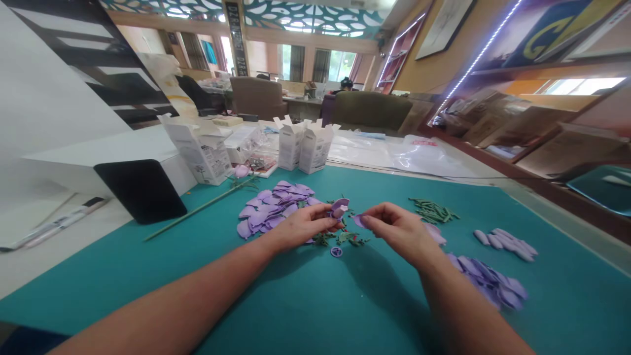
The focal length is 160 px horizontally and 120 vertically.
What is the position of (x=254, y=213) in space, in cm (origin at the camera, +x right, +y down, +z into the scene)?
(-13.8, 11.0, 35.7)

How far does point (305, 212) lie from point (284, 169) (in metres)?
0.35

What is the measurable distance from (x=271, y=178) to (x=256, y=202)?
5.67 inches

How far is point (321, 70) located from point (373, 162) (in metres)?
6.53

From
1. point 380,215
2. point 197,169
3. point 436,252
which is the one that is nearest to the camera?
point 436,252

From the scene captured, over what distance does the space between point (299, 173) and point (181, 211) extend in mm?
354

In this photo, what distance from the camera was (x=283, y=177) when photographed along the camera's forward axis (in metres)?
0.54

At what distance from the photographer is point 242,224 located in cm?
33.6

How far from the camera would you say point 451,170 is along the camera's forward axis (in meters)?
0.73

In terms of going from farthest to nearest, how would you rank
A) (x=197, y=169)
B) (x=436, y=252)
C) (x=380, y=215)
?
(x=197, y=169) → (x=380, y=215) → (x=436, y=252)

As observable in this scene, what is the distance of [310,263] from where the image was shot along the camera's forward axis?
0.29m

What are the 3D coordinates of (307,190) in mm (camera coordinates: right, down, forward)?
(-19, 49, 455)

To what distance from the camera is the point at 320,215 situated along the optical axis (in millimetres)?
289

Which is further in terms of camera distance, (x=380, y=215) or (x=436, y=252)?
(x=380, y=215)

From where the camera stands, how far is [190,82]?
7.426 feet

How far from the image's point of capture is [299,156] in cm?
53.8

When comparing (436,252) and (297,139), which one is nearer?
(436,252)

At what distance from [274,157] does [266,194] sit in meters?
0.23

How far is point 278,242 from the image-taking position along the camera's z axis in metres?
0.22

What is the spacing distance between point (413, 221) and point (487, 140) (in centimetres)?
102.7

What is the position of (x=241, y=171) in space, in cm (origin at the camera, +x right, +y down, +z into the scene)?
(-19.9, -2.3, 42.5)

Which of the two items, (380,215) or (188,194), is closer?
(380,215)

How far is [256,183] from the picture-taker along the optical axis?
0.48 metres
